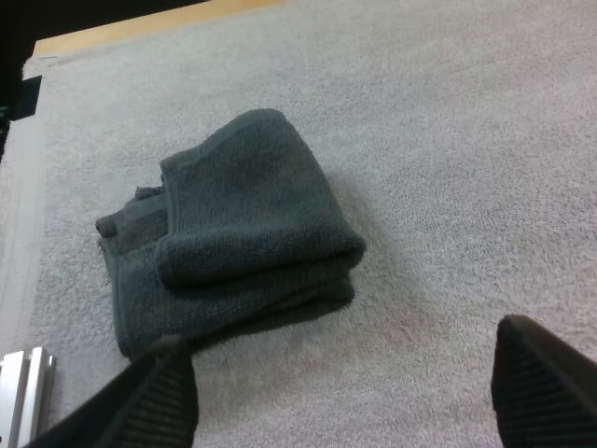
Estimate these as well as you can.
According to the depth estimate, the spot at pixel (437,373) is 31.8 centimetres from the camera.
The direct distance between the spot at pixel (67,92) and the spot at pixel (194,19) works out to 15.5 centimetres.
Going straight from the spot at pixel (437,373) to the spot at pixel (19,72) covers 51.8 centimetres.
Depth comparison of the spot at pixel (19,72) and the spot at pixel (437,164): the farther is the spot at pixel (19,72).
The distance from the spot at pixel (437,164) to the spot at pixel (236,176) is 15.1 centimetres.
